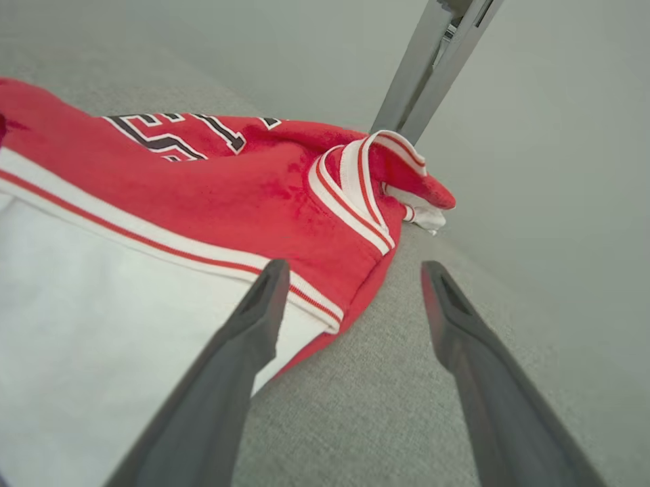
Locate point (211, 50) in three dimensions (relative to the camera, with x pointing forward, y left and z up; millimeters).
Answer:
(606, 204, 349)

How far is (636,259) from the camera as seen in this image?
1.412ft

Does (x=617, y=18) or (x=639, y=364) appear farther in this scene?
(x=639, y=364)

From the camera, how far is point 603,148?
387 millimetres

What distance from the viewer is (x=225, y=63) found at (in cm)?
60.4

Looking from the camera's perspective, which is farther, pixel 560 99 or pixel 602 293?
pixel 602 293

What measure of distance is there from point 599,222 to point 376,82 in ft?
1.217

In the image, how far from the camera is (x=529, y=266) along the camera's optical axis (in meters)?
0.516

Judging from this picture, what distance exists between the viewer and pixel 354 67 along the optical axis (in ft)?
1.620

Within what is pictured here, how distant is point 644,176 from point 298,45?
50.8 centimetres

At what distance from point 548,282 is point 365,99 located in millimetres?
411

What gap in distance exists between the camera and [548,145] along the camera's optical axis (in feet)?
1.369

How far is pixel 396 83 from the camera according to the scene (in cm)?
47.7

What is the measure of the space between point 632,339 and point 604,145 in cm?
32.8

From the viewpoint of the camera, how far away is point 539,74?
0.384 metres

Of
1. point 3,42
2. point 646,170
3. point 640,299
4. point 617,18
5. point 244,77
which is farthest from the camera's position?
point 244,77

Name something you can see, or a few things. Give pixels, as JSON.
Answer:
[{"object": "garment", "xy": [214, 189]}]

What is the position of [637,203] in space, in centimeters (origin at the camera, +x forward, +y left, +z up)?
(39.8, -40.1, 5.1)
